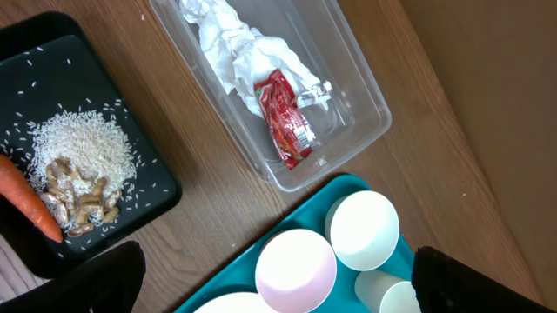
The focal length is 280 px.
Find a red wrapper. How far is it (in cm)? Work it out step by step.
Pixel: (291, 131)
Edges: (266, 80), (303, 159)
Size in the image = √((303 - 266)² + (159 - 80)²) = 87 px
Real size ≈ 12.5 cm
Depth = focal length × real size / size in the image = 280 × 12.5 / 87 = 40.2 cm
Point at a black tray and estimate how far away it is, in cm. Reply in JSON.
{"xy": [74, 83], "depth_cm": 35.8}
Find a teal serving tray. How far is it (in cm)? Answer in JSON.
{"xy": [235, 279], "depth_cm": 41.4}
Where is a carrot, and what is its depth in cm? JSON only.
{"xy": [16, 189], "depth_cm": 32.5}
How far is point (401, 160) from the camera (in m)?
0.508
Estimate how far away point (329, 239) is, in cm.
41.7
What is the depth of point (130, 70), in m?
0.381
